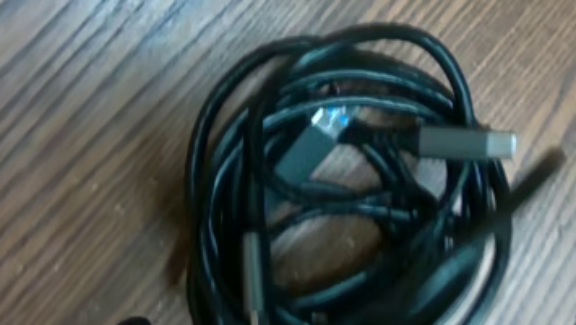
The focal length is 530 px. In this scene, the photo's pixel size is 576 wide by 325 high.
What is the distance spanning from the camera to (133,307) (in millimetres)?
177

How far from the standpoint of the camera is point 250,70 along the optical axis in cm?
17.2

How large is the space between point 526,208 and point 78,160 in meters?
0.163

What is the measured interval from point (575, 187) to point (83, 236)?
18.5cm

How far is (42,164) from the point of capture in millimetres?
166

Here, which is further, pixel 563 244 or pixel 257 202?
pixel 563 244

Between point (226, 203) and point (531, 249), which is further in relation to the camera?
point (531, 249)

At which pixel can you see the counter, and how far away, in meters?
[41, 15], 0.160 meters

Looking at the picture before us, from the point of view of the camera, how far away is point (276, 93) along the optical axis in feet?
0.536

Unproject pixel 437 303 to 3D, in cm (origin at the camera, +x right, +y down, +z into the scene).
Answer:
(5.0, 4.8, 17.3)

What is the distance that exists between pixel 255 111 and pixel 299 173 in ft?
0.083

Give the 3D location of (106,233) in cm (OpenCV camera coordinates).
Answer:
(-5.5, 2.2, 17.2)

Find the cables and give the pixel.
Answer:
[352,208]

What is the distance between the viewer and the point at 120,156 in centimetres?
17.0

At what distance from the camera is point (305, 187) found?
0.582ft

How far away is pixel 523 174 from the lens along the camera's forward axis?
20.0 centimetres

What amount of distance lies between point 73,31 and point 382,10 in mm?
96

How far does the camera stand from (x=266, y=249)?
0.166 metres
